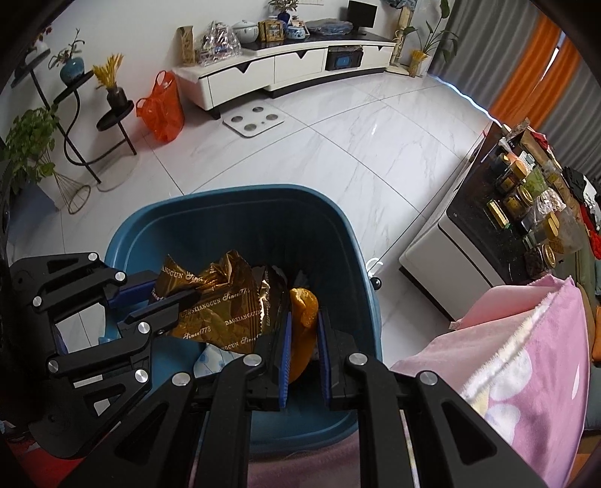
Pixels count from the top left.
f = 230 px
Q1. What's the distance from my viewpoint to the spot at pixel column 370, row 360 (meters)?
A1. Roughly 0.074 meters.

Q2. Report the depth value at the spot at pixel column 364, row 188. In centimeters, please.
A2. Close to 101.9 centimeters.

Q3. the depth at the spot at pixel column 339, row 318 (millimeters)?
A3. Estimated at 178 millimeters.

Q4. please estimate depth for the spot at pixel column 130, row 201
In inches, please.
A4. Maybe 35.9 inches.

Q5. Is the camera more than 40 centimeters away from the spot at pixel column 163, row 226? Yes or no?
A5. no

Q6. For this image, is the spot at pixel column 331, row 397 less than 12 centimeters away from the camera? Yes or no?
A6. yes

